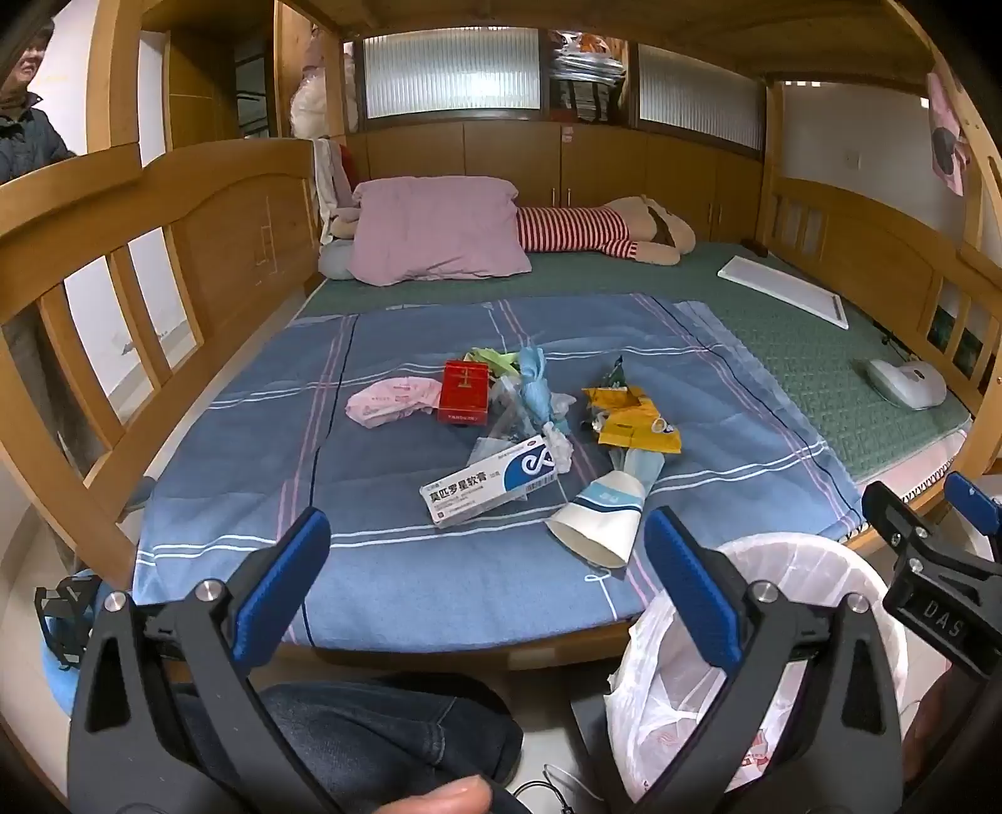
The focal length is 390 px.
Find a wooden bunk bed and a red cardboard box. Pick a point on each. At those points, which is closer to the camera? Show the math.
Wooden bunk bed: pixel (207, 207), depth ≈ 50.6 cm
Red cardboard box: pixel (464, 392), depth ≈ 45.7 cm
Compare the depths: 45.7 < 50.6
Closer: red cardboard box
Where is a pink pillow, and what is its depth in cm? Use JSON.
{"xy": [439, 229], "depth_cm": 98.9}
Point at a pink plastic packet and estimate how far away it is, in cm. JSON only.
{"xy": [392, 404], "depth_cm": 49.5}
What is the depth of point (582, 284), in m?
0.937
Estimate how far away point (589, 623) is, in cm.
29.2
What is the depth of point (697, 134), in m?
1.227
